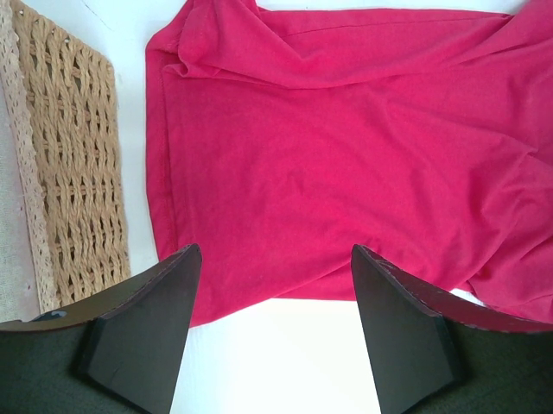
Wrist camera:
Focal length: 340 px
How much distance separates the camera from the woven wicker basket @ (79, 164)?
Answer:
approximately 10.8 in
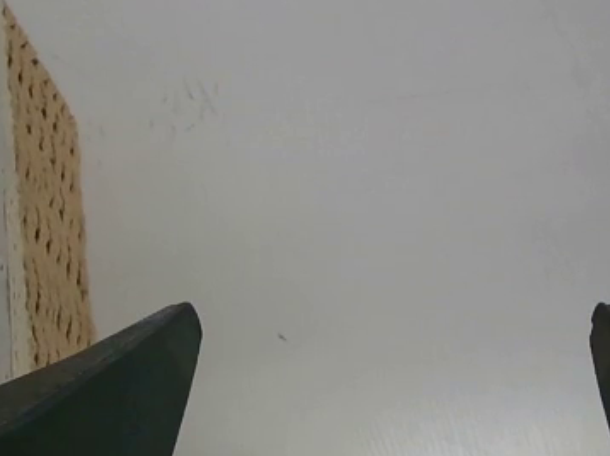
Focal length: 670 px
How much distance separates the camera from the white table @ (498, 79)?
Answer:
approximately 21.7 in
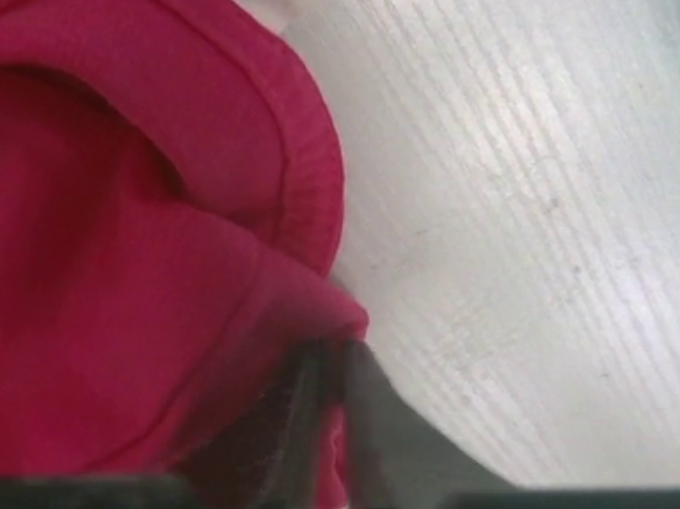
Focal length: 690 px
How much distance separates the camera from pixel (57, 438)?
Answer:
approximately 5.6 in
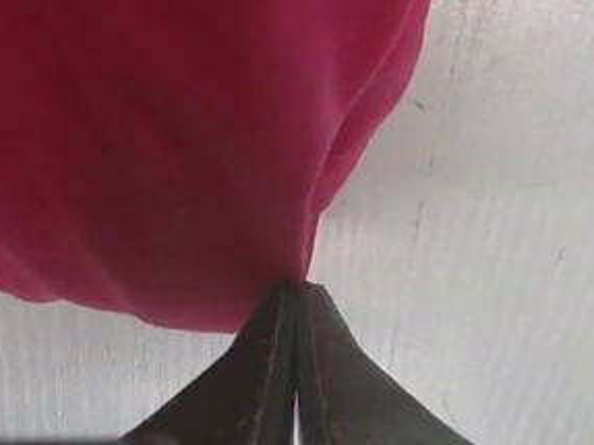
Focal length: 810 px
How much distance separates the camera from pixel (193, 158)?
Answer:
approximately 4.5 in
